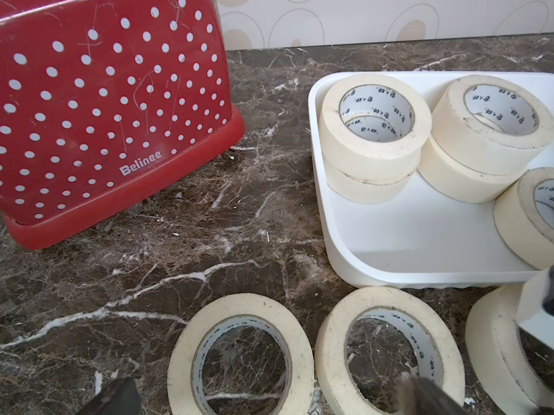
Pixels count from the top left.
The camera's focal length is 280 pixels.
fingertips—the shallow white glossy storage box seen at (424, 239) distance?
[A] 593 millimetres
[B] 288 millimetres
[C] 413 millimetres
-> B
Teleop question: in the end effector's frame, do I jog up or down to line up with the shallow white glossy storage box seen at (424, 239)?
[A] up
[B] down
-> B
